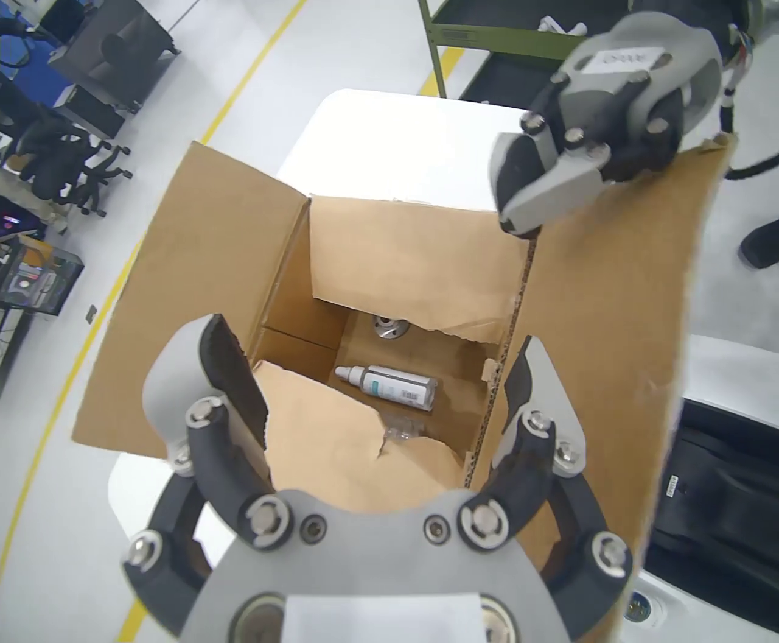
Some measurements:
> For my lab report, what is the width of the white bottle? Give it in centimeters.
About 4.0 cm
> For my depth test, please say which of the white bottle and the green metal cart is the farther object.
The green metal cart
